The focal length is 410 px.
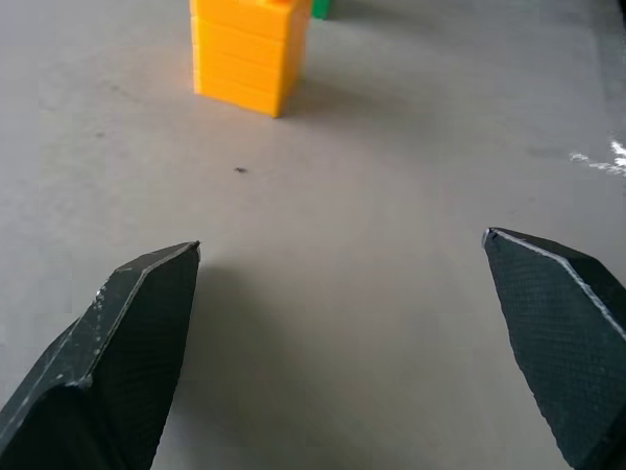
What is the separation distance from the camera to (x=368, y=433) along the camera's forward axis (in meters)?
0.086

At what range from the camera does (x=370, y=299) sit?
0.107 meters

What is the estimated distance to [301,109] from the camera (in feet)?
0.503

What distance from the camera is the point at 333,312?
0.103 meters

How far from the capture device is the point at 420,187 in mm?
137

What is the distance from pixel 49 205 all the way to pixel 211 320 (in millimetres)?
56

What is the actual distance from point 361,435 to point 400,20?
206 mm

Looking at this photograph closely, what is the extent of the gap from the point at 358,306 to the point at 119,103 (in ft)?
0.348

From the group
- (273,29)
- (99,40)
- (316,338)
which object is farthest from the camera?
(99,40)

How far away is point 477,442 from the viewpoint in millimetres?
88

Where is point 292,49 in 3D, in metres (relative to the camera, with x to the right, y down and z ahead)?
(-0.007, -0.063, 0.139)

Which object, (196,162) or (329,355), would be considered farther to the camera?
(196,162)

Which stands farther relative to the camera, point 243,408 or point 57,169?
point 57,169

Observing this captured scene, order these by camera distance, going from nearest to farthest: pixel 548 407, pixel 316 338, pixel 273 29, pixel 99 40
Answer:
1. pixel 548 407
2. pixel 316 338
3. pixel 273 29
4. pixel 99 40

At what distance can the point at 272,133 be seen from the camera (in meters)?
0.143

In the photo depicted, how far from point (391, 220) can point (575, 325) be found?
0.063 m

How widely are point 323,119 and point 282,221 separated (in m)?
0.052

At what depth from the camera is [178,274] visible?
8.5 centimetres

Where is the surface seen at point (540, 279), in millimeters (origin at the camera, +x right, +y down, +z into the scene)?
(44, 9, 80)

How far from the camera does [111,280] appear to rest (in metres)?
0.072

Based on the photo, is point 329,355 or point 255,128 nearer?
point 329,355

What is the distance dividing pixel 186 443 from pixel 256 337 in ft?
0.086

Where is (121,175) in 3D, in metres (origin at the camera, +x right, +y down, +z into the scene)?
(-0.056, -0.017, 0.119)
